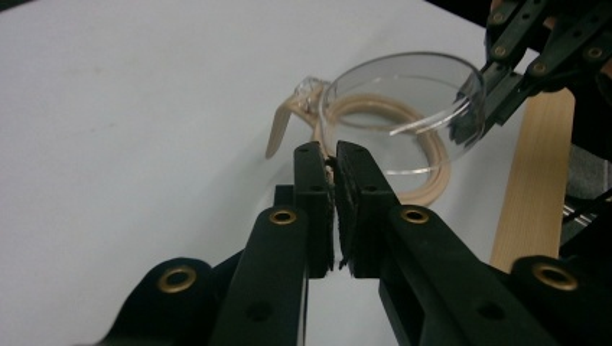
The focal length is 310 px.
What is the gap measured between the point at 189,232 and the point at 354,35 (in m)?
0.33

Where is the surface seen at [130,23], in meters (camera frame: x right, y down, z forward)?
(-0.188, -0.160, 0.332)

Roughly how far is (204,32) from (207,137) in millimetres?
153

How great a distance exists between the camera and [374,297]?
0.722 ft

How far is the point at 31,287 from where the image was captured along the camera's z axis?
0.18 m

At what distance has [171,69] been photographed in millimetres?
305

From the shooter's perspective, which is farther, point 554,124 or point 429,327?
point 554,124

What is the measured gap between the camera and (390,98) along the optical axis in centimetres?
18.2

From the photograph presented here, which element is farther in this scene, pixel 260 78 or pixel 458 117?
pixel 260 78

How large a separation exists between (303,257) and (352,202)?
2.9 cm

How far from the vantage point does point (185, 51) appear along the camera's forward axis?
1.064 ft

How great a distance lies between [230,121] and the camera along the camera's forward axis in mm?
283

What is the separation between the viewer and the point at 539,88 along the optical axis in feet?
0.53

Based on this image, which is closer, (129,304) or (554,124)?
(129,304)

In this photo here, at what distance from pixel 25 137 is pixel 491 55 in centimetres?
32.1

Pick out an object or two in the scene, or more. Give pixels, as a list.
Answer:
- clear cover [403,87]
- ring [433,179]

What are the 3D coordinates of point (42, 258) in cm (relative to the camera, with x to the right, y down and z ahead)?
(-16.3, 5.3, 19.3)

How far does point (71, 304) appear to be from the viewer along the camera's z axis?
0.18 meters
